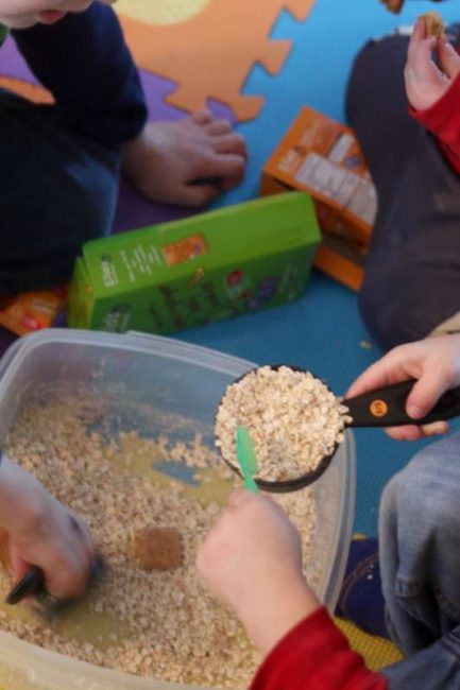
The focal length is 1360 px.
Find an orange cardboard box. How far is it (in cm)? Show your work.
Position in the image: (330, 189)
Edge pixels: (301, 110), (360, 282)
Size in the image = sqrt((360 - 301)^2 + (282 - 110)^2) = 182 px
True size: about 15.6 cm
Distance = focal length * true size / size in the image = 1360 * 15.6 / 182 = 116.6 cm
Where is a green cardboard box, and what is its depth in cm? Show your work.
Position in the image: (197, 266)
Edge pixels: (69, 303), (318, 235)
Size in the image = sqrt((318 - 69)^2 + (303 - 235)^2) = 258 px
True size: about 20.5 cm
Distance = focal length * true size / size in the image = 1360 * 20.5 / 258 = 108.1 cm
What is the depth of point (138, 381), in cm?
104.2
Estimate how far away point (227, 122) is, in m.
1.21
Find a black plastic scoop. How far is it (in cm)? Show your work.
Position in the image: (43, 593)
Edge pixels: (6, 603), (105, 572)
Size in the image = sqrt((105 - 6)^2 + (603 - 572)^2) = 104 px
True size: about 7.2 cm
Distance = focal length * true size / size in the image = 1360 * 7.2 / 104 = 94.2 cm
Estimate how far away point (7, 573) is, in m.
0.94
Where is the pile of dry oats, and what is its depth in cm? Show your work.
Position in the image: (282, 420)
Edge pixels: (218, 411), (342, 430)
Size in the image = sqrt((342 - 218)^2 + (430 - 411)^2) = 125 px
True size: about 8.2 cm
Distance = focal length * true size / size in the image = 1360 * 8.2 / 125 = 89.2 cm
